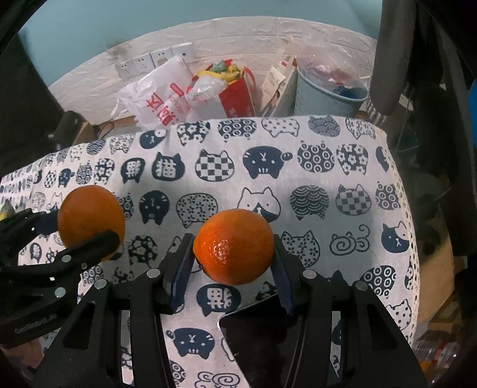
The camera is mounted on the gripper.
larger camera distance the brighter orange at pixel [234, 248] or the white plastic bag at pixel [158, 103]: The white plastic bag
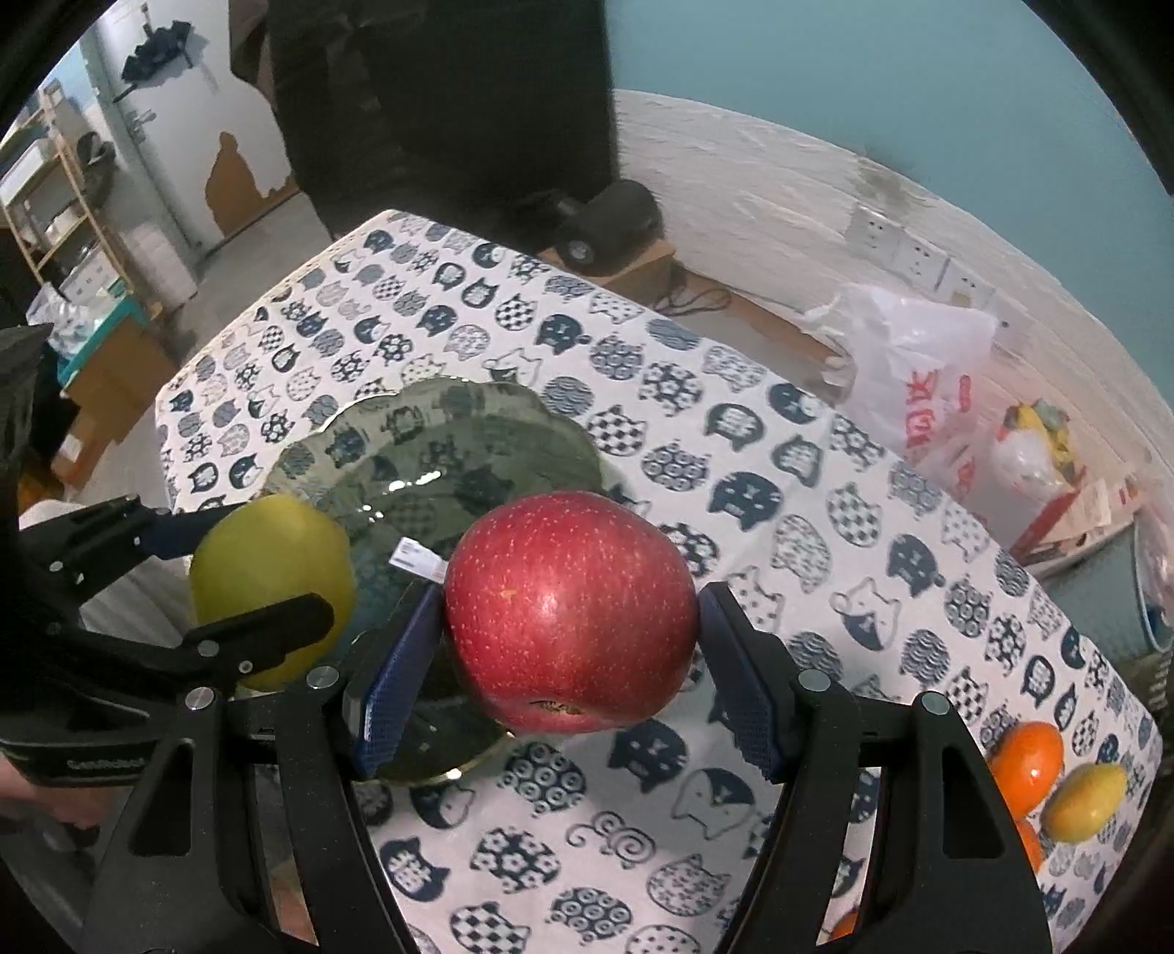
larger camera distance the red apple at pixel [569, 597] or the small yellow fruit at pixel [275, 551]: The small yellow fruit
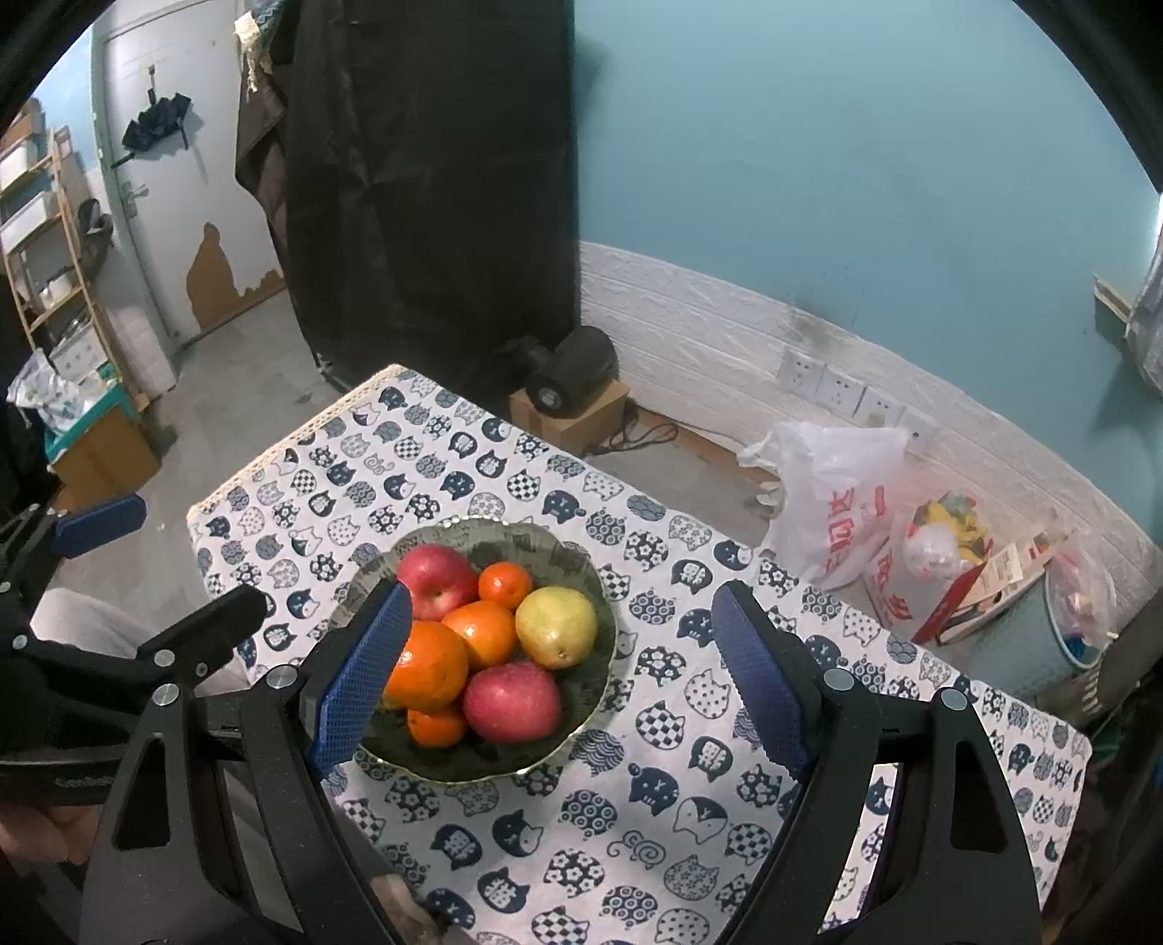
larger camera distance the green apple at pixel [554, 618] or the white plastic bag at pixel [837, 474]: The white plastic bag
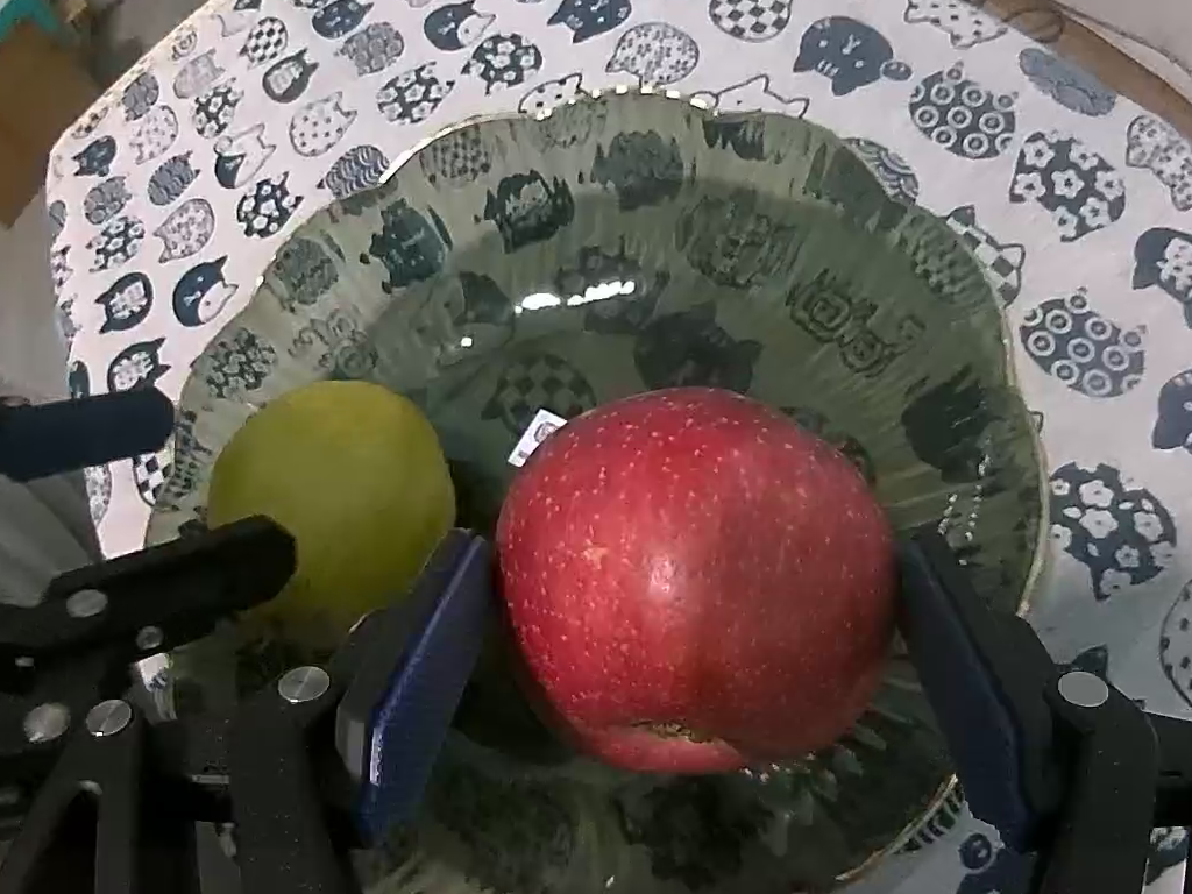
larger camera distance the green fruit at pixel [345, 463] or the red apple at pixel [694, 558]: The green fruit
